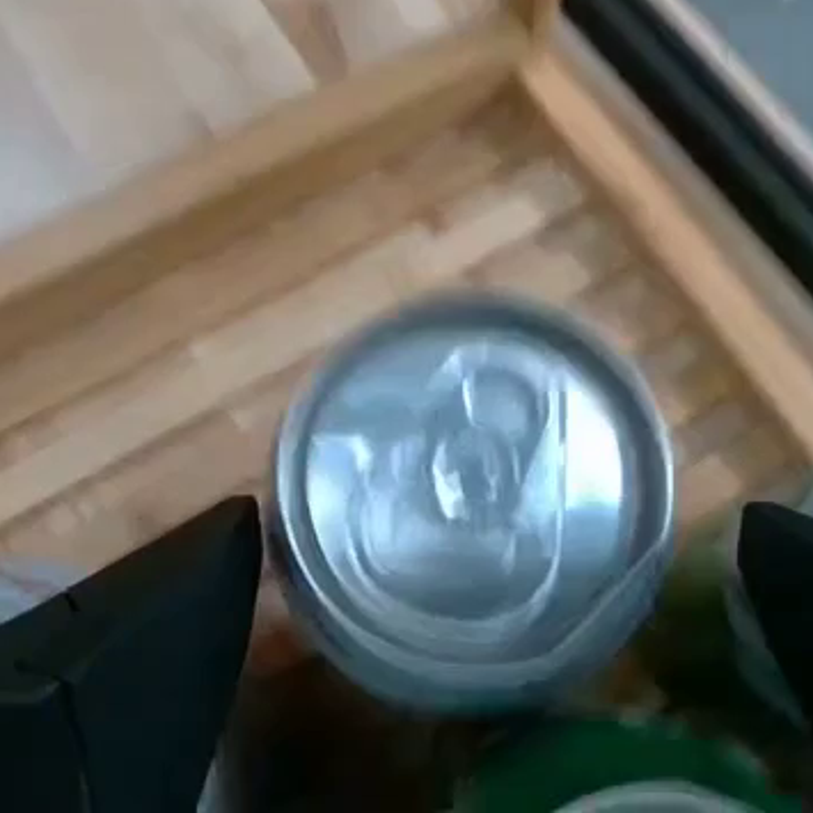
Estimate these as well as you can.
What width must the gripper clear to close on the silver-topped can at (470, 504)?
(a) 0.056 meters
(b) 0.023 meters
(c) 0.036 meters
(a) 0.056 meters
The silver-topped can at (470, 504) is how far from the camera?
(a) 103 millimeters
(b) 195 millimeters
(a) 103 millimeters
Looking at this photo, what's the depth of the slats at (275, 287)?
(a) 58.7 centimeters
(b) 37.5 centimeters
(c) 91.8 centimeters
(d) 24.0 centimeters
(d) 24.0 centimeters
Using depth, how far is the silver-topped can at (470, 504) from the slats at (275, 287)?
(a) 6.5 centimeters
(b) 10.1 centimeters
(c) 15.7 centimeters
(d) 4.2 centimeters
(c) 15.7 centimeters
